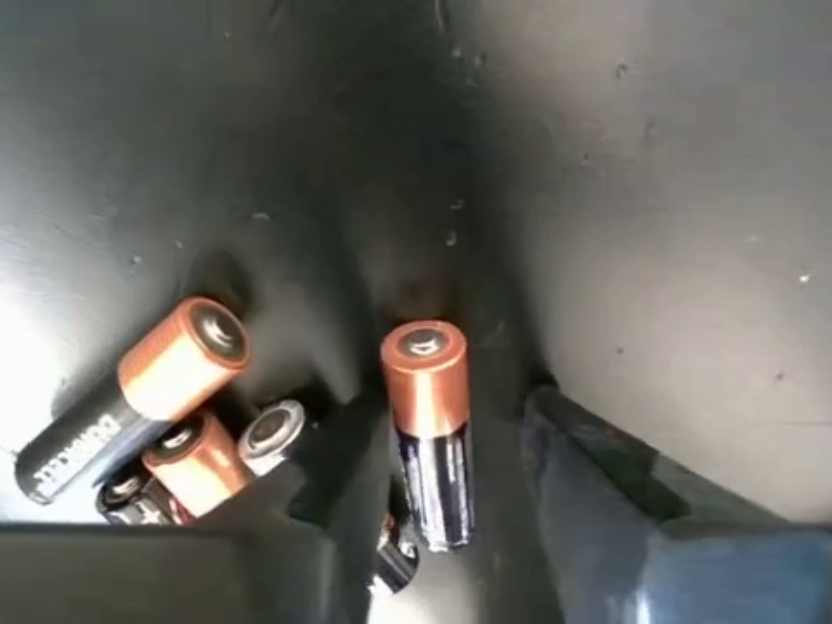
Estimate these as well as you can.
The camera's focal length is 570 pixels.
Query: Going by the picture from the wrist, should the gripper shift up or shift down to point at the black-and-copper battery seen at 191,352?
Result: up
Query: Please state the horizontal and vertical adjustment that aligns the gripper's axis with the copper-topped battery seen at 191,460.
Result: left: 0.045 m, then down: 0.000 m
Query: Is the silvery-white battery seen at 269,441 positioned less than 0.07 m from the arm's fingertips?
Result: yes
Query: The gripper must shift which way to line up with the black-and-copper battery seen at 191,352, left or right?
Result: left
